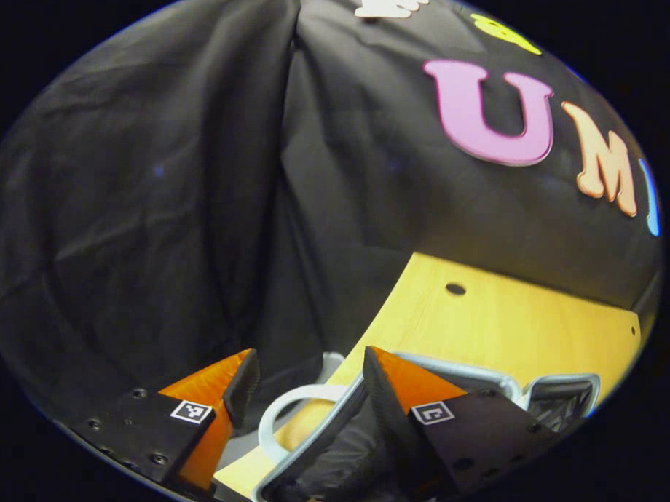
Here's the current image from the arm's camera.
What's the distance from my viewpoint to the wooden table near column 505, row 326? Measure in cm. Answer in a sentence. The wooden table near column 505, row 326 sits 35.9 centimetres from the camera.
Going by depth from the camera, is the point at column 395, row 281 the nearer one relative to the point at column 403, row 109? Nope.
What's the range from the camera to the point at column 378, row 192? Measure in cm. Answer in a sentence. Measured from the camera, the point at column 378, row 192 is 60.8 centimetres away.
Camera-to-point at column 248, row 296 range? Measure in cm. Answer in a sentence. The estimated depth of the point at column 248, row 296 from the camera is 59.2 centimetres.
